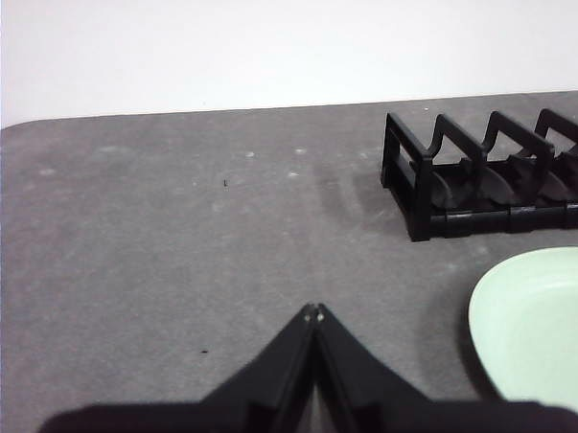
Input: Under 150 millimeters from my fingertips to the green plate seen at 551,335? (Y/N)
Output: N
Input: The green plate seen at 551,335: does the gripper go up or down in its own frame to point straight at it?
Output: down
